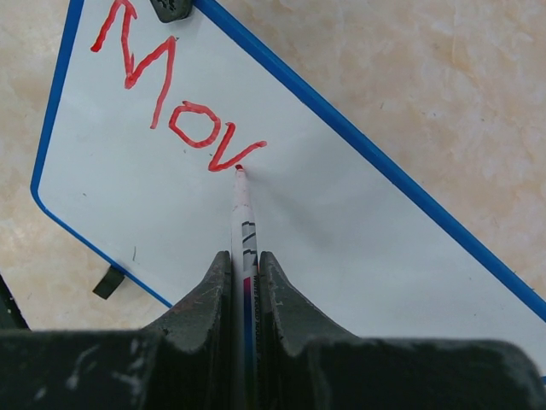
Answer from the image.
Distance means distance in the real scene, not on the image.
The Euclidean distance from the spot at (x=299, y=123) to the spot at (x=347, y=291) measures 102 mm.
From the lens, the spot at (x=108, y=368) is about 32 mm away.
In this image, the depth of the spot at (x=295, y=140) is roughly 161 mm.
